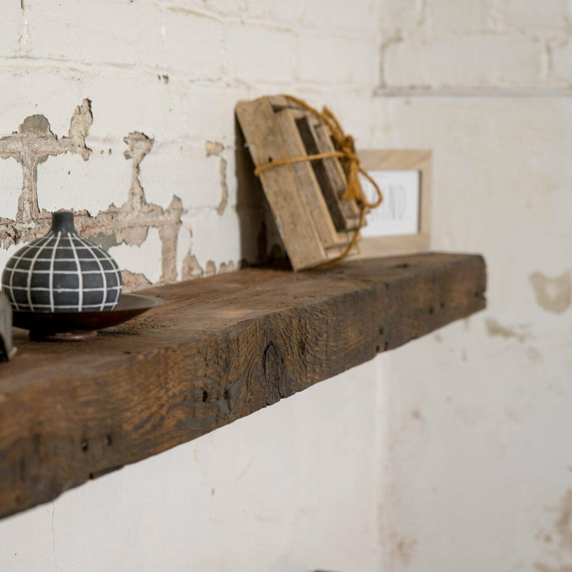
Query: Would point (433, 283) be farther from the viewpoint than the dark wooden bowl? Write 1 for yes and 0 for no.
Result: 1
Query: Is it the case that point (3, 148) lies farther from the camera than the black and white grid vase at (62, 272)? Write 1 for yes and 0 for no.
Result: 1
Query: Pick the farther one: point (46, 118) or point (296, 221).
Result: point (296, 221)
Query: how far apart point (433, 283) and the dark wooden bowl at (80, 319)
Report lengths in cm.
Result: 86 centimetres
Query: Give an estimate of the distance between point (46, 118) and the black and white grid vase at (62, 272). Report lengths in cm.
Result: 36 centimetres
